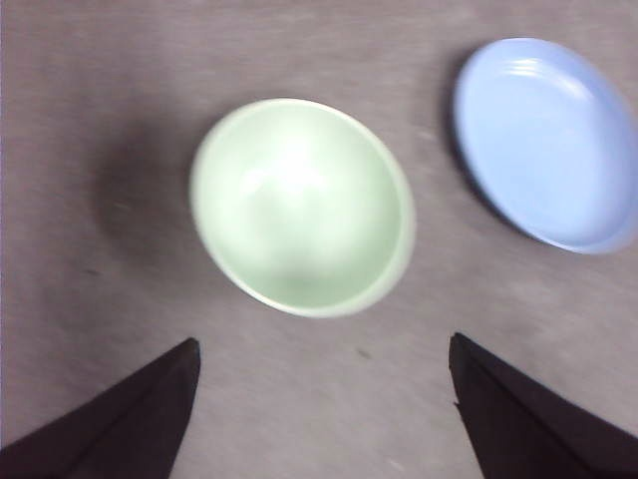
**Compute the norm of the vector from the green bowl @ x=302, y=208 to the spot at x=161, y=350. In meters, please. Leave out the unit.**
0.133

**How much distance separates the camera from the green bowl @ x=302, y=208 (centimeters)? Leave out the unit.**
32.7

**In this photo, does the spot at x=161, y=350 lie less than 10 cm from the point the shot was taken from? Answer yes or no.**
no

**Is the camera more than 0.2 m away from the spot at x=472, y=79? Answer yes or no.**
yes

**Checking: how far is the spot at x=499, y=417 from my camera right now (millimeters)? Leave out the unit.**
93

